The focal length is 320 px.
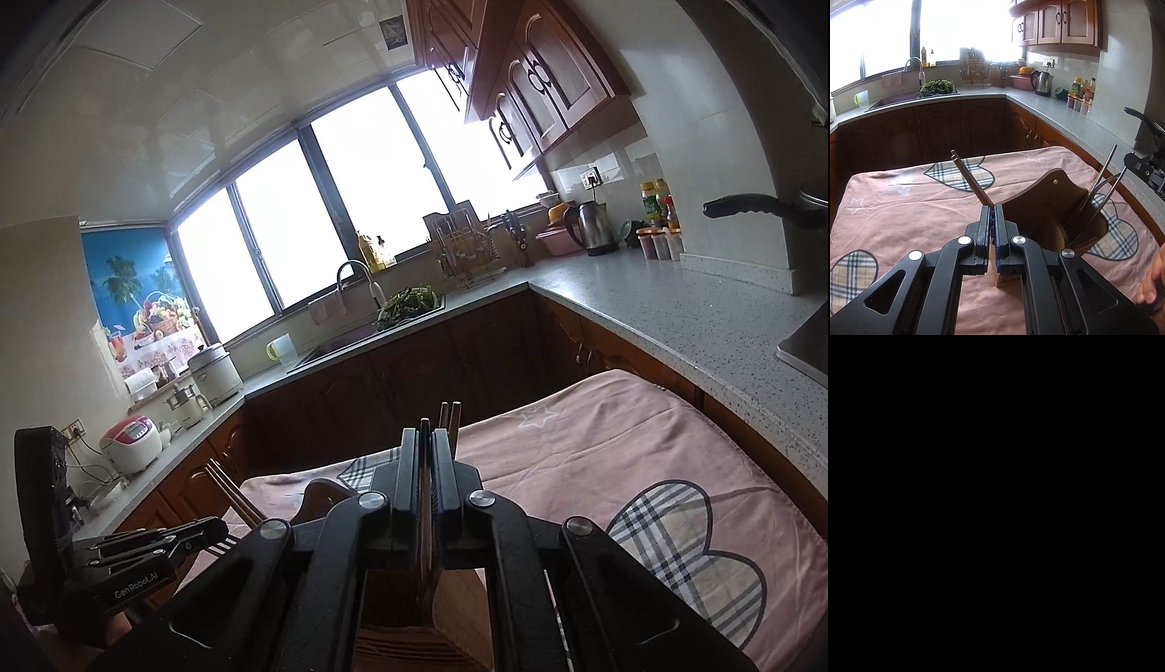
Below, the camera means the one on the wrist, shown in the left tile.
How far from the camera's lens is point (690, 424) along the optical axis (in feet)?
0.889

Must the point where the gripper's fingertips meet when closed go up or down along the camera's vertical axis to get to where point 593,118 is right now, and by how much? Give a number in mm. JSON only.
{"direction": "up", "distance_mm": 708}

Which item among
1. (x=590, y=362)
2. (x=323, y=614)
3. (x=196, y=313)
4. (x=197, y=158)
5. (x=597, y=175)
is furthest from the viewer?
(x=196, y=313)

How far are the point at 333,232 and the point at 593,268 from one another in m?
1.579

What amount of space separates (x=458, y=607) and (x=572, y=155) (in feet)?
5.397

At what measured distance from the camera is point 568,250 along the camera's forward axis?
4.453 ft

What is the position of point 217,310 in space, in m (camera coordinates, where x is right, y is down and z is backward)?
(-1.588, -0.342, -2.111)

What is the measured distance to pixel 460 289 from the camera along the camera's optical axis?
1.569m

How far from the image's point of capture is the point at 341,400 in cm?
138.6

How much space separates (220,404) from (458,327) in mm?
1311

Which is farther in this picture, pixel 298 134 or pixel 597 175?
pixel 298 134

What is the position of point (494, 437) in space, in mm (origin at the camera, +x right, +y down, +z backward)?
(110, 124, -459)

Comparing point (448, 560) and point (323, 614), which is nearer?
point (323, 614)

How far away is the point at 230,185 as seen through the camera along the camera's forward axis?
5.835 ft

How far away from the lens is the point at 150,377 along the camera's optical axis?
1351 millimetres

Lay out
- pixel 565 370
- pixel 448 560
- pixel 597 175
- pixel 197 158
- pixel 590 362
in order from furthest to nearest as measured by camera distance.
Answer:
pixel 197 158
pixel 597 175
pixel 565 370
pixel 590 362
pixel 448 560

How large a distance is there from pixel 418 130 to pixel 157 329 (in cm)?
216.3

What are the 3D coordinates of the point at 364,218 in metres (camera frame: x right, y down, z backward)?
(-0.358, -0.856, -1.860)

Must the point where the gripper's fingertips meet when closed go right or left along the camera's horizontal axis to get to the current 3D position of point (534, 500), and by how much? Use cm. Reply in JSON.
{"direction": "right", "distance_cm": 12.5}

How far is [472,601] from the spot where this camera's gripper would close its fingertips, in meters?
0.141

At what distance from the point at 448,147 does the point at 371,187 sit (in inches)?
21.66

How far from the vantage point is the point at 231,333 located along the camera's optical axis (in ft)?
7.079

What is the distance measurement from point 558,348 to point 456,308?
1.373 feet

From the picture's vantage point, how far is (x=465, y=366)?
50.98 inches

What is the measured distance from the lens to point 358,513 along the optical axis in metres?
0.073

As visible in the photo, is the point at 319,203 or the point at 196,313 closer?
the point at 319,203

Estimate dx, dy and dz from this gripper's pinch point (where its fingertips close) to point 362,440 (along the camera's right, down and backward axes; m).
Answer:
(-0.270, 0.368, -1.317)
